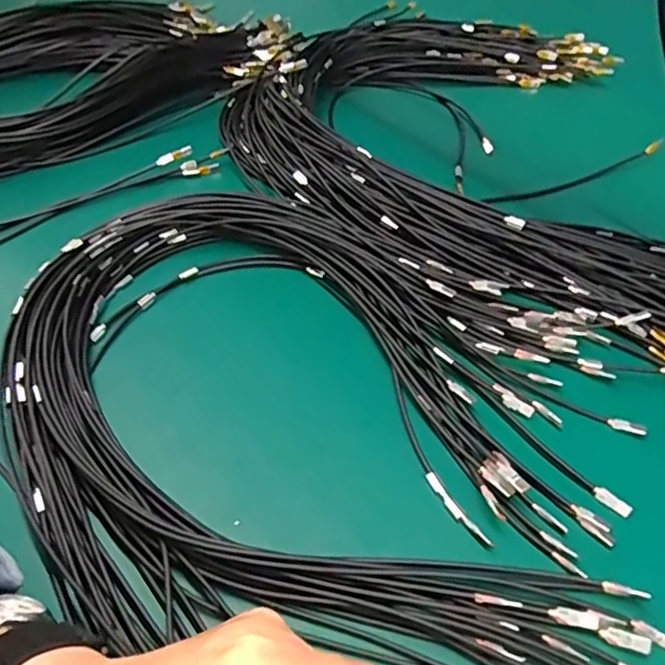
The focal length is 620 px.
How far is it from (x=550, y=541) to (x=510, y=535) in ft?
0.078

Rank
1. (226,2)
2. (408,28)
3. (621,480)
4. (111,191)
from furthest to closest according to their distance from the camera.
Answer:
1. (226,2)
2. (408,28)
3. (111,191)
4. (621,480)

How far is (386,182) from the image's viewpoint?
58.7 cm

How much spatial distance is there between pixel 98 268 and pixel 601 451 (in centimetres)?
41.4

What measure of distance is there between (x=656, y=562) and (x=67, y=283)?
46.1 cm

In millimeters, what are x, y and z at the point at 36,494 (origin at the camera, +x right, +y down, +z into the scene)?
(-186, 101, 376)

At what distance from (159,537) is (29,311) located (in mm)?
221

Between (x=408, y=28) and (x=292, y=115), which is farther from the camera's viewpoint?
(x=408, y=28)

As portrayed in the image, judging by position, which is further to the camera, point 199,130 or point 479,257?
point 199,130

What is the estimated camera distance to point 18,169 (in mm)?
635

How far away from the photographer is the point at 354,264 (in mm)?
528

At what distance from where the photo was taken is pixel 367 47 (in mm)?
793

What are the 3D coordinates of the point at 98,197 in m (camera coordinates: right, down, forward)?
(-0.236, -0.136, 0.610)

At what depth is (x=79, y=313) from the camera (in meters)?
0.483

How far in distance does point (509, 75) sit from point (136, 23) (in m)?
0.501

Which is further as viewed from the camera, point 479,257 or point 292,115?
point 292,115

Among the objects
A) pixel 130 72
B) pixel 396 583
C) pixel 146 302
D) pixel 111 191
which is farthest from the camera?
pixel 130 72

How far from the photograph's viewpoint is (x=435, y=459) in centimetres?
42.1

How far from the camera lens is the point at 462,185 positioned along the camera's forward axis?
0.648 m

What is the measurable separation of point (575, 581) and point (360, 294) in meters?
0.261

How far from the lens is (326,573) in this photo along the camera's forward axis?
352 millimetres

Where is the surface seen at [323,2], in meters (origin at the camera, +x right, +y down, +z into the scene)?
(-0.016, -0.537, 1.013)

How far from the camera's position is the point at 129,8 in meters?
0.842
